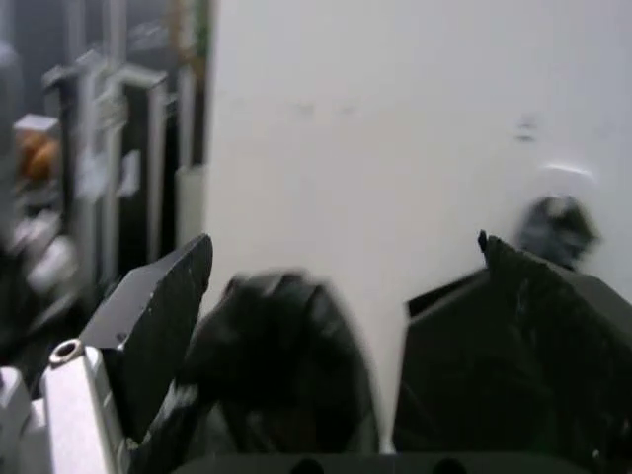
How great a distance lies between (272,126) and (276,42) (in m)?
0.129

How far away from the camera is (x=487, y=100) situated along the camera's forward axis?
43.6cm

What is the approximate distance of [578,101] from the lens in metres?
0.376

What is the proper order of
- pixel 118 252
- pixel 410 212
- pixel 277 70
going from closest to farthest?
pixel 410 212 → pixel 277 70 → pixel 118 252

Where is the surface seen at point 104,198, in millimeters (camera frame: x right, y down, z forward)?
(-699, -107, 1072)

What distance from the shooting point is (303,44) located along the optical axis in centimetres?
62.5

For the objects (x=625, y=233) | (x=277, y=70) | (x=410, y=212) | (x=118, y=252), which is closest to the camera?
(x=625, y=233)

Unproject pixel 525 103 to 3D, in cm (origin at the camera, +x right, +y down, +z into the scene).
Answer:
(27.7, -13.4, 40.9)

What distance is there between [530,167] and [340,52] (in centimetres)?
34.0

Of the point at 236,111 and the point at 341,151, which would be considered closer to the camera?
the point at 341,151

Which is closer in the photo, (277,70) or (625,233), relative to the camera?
(625,233)

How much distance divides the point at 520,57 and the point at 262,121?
1.589 feet

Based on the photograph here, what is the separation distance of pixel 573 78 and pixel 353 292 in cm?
38.5

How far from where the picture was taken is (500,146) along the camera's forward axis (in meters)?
0.430

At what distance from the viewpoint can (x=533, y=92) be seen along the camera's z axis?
40.2cm

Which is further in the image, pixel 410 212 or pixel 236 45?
pixel 236 45

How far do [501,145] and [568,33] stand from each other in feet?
0.379

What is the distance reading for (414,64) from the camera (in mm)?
496

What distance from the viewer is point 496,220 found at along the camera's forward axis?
438 mm

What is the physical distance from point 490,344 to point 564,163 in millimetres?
192

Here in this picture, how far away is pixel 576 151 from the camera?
380 millimetres

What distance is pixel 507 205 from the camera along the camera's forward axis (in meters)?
0.429

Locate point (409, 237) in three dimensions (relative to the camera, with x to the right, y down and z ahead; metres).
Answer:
(0.158, -0.005, 0.517)
